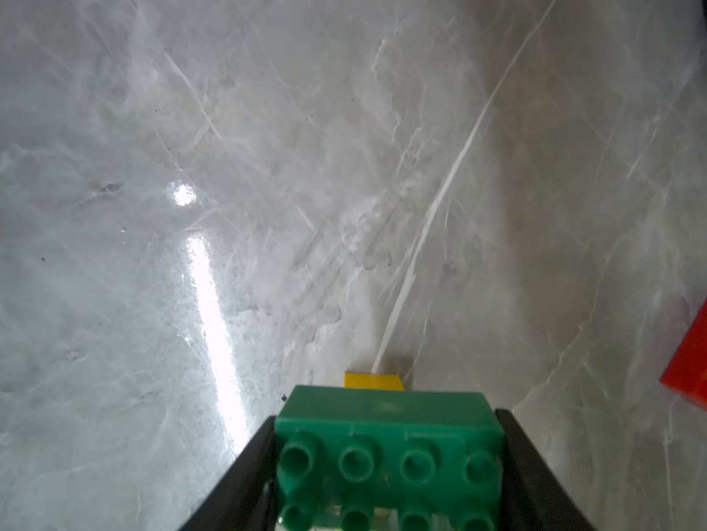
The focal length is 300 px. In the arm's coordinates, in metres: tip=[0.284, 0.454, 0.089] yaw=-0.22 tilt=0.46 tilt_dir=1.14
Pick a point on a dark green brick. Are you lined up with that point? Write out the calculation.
Dark green brick: at (386, 442)
Going straight down, the gripper lands at: (370, 434)
Gap right in the picture ≈ 0.002 m
Gap up in the picture ≈ 0.012 m, after correcting for the viewing angle (in raw pixels, the point is below the landing spot)
Picture right, in the arm's axes = (cos(yaw), sin(yaw)) = (cos(-0.22), sin(-0.22)) = (0.976, -0.218)
Picture up, in the arm's axes = (-sin(yaw), cos(yaw)) = (0.218, 0.976)
Move = gap right × picture right + gap up × picture up = 0.002 × (0.976, -0.218) + 0.012 × (0.218, 0.976) = (0.005, 0.011) m
Goal = tip + move = (0.284, 0.454) + (0.005, 0.011) = (0.289, 0.465) m
Distance to move = √(0.005² + 0.011²) = 0.012 m
Lined up (within 0.02 m)? 0.012 < 0.02, so yes
